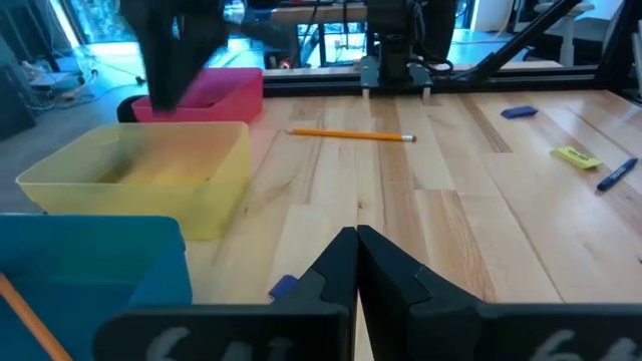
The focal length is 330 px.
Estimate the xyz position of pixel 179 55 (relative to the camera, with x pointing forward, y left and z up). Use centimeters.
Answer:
(25.9, 11.7, 10.3)

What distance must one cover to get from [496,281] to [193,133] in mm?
338

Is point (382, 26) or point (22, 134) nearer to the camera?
point (382, 26)

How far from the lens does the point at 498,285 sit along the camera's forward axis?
24.7 cm

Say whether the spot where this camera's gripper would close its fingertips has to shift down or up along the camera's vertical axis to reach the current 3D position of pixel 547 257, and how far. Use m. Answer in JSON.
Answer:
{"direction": "down", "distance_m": 0.042}

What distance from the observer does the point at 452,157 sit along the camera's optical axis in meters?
0.403

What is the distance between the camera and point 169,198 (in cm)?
27.5

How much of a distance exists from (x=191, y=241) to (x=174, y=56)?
16.3 cm

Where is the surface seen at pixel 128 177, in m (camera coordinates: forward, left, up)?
(0.398, 0.241, 0.007)

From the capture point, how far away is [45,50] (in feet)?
11.227

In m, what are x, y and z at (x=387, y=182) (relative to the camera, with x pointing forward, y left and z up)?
(0.368, -0.072, 0.002)

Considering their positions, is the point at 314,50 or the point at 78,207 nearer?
the point at 78,207

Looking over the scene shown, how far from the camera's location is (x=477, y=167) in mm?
380

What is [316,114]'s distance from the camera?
0.535m

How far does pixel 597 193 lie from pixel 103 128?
54.5 centimetres

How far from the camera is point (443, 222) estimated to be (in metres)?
0.308

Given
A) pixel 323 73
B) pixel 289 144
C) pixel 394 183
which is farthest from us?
pixel 323 73

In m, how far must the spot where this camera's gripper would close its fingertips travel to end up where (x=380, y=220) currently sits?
0.211

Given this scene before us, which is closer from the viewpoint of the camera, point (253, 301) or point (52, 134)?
point (253, 301)

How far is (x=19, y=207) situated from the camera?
175.0 centimetres

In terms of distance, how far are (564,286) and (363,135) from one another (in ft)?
0.947

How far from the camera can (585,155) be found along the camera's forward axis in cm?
37.8

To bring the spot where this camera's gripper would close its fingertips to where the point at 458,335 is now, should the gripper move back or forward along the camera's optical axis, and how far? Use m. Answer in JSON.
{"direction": "back", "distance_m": 0.069}

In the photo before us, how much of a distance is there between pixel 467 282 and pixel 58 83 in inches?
163.49

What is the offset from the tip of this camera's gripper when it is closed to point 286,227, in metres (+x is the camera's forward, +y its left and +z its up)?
(0.205, 0.047, -0.023)

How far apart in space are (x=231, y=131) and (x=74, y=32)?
185.48 inches

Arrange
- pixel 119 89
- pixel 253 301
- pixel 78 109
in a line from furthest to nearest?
pixel 119 89, pixel 78 109, pixel 253 301
